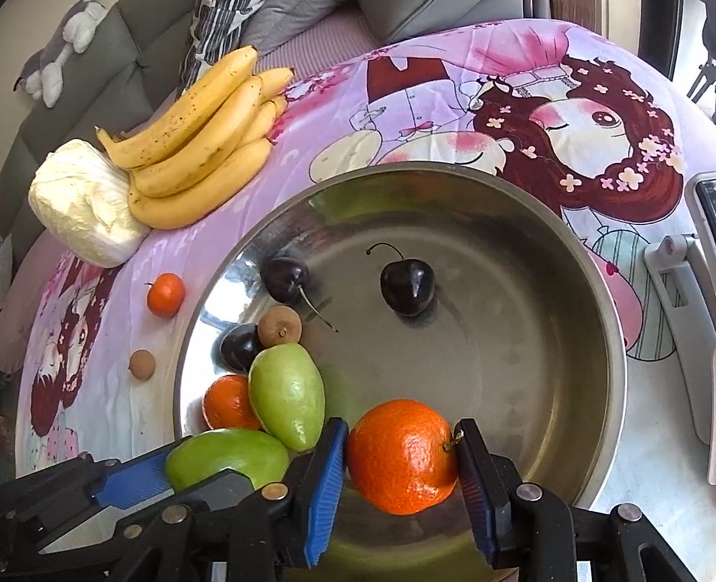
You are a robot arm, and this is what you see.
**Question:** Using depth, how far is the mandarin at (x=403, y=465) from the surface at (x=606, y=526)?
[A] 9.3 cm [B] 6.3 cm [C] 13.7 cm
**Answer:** B

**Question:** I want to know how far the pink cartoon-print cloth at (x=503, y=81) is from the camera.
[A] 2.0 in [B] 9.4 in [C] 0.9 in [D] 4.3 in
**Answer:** B

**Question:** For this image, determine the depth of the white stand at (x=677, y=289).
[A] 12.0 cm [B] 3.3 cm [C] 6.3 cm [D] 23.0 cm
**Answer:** A

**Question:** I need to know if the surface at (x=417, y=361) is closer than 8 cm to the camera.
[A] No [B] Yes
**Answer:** A

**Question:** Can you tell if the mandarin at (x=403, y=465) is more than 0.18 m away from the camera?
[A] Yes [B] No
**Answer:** B

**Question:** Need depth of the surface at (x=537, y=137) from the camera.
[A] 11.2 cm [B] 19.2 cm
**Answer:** B

